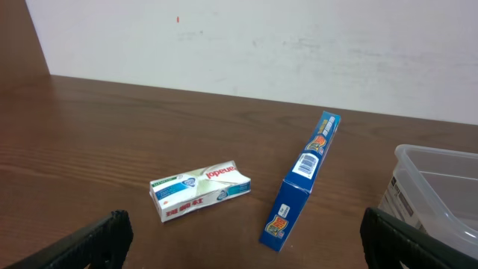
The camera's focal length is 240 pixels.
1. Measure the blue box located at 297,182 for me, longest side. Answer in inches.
7.2 inches
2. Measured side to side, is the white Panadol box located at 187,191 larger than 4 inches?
nope
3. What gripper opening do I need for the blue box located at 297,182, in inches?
0.9 inches
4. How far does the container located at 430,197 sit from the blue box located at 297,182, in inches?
4.9 inches
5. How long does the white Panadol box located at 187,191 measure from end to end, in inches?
4.3 inches
